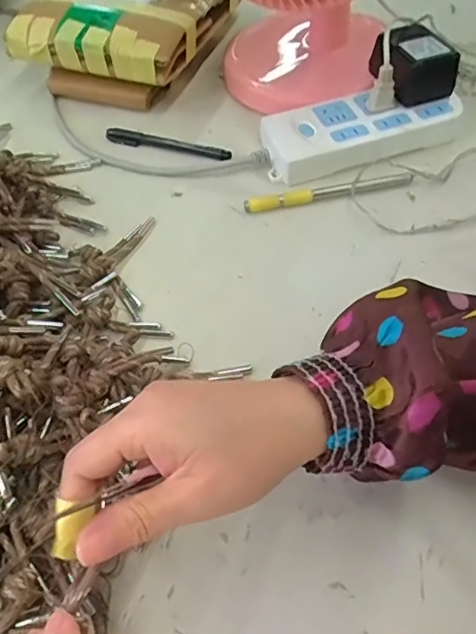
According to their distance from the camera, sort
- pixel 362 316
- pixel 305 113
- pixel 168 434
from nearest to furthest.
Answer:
pixel 168 434 → pixel 362 316 → pixel 305 113

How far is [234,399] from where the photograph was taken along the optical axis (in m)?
0.231

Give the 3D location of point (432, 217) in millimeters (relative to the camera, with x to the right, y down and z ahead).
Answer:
(162, -83, 438)

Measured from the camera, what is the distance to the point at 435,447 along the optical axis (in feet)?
0.837

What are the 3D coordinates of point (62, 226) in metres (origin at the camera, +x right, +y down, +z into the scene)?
(-0.155, -0.080, 0.464)

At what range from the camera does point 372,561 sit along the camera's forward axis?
0.981ft

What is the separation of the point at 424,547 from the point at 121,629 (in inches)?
6.75

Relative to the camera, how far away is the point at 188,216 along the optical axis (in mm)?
466

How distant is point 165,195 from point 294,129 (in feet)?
0.437

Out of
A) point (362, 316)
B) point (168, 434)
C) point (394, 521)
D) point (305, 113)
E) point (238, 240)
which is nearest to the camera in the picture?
point (168, 434)

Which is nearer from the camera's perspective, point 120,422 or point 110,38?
point 120,422

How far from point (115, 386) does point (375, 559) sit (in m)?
0.186

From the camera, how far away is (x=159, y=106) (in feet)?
1.881

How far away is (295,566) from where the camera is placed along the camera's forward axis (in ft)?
0.987

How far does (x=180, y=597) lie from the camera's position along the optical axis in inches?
11.64

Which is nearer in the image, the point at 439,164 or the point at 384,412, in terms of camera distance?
the point at 384,412

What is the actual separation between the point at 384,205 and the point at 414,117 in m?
0.098

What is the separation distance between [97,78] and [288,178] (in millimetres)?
240

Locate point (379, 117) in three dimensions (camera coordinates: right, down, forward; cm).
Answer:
(13.1, -18.5, 48.5)

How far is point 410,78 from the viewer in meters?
0.478

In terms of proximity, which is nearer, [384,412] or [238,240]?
[384,412]

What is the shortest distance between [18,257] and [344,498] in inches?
11.20

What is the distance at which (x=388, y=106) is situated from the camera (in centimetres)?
49.4
